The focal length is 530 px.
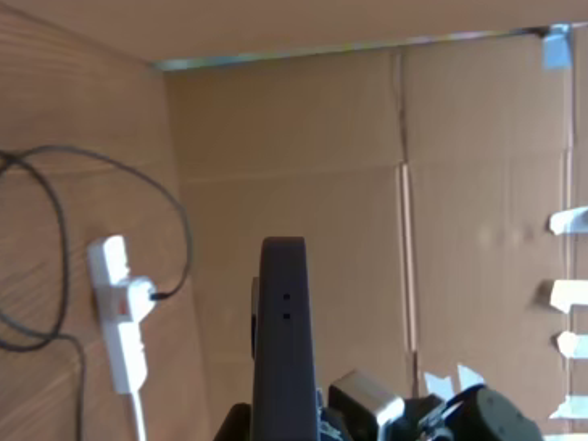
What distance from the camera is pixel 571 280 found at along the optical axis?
1.022 metres

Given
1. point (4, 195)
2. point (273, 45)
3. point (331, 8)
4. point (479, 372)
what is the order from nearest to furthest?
point (4, 195) < point (331, 8) < point (273, 45) < point (479, 372)

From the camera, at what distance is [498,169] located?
39.35 inches

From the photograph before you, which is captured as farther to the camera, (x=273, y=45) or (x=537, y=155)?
(x=537, y=155)

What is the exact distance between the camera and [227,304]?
3.521 feet

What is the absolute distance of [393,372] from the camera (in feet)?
3.521

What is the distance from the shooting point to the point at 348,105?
1.004m

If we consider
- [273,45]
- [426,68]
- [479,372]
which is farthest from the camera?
[479,372]

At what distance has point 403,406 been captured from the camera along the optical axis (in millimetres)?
312

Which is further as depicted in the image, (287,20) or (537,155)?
(537,155)

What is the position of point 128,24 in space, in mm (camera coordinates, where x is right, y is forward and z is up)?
(-210, 669, 247)

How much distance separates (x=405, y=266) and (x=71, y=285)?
0.649m

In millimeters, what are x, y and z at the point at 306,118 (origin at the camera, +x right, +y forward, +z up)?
(24, 1013, 195)

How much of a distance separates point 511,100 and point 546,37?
123 millimetres

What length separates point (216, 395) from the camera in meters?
1.106

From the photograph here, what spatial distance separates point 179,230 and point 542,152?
706mm

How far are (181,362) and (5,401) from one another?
0.509 meters

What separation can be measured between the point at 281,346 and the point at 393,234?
962 mm

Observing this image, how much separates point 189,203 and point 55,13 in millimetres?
513

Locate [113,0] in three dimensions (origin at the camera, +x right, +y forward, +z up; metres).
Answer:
(-0.193, 0.566, 0.235)

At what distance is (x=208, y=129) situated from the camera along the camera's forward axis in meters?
1.029

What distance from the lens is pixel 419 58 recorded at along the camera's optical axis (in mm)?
984
